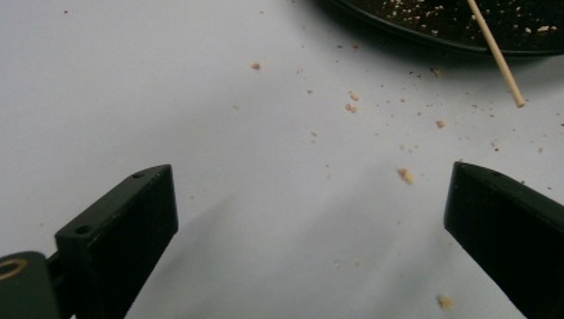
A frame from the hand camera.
Operator: Guess how far point <440, 159> is from the lens. Use cm. Return JSON.
Robot: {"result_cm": 13.6}
Operator: Tell me if point <560, 169> is beyond 30 centimetres from the camera. Return JSON.
Robot: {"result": false}
Operator: Where along the depth axis is point <67, 218>, counting from the camera? Use cm. Return JSON.
Robot: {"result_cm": 11.4}
Operator: I want to know how far point <560, 169> is from point <488, 228>. Use cm. Return JSON.
Robot: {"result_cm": 9.4}
Operator: Point <488, 228> is how far from the camera? Use cm. Return JSON.
Robot: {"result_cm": 7.7}
